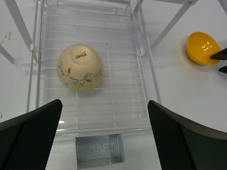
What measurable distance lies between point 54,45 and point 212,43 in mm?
522

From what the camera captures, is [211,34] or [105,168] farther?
[211,34]

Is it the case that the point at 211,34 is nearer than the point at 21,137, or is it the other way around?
the point at 21,137

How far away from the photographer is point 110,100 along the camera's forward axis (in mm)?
410

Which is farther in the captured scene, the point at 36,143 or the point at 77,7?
the point at 77,7

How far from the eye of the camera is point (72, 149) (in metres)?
0.346

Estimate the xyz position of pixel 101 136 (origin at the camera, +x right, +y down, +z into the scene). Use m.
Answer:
(-0.030, 0.128, 0.371)

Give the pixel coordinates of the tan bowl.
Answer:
(79, 66)

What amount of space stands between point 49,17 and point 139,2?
270 millimetres

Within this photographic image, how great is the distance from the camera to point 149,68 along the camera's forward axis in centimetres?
47.5

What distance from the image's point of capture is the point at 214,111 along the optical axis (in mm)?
479

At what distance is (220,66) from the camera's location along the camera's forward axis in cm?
55.4

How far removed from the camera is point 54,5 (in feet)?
1.542

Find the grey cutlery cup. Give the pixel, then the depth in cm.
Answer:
[100, 150], 36.0 cm

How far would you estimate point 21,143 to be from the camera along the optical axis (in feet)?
0.269

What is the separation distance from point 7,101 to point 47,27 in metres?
0.236

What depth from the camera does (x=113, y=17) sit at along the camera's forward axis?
0.512 metres

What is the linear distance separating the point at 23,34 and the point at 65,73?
10.5 cm

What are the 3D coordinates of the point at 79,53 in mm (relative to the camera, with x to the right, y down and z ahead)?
(-72, -65, 315)
